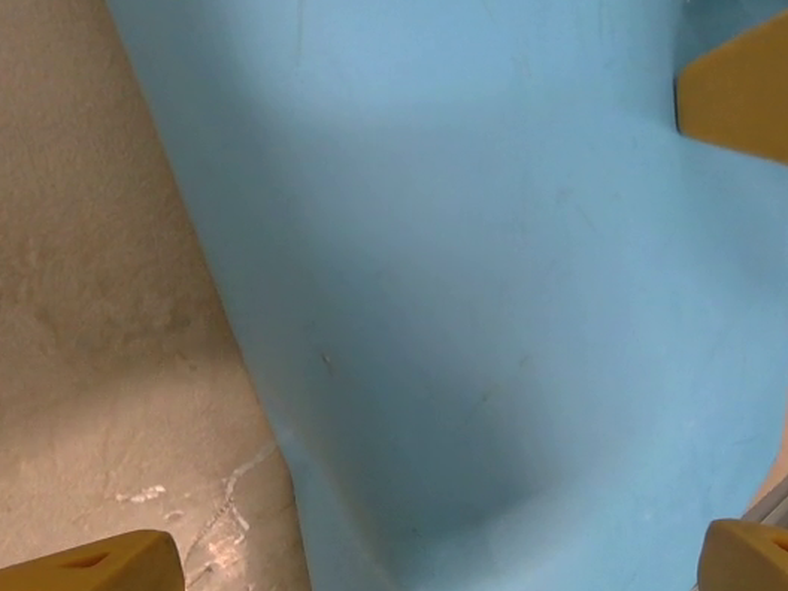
Distance from the claw tips to the pale blue paper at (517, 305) is estimated at 2 in.
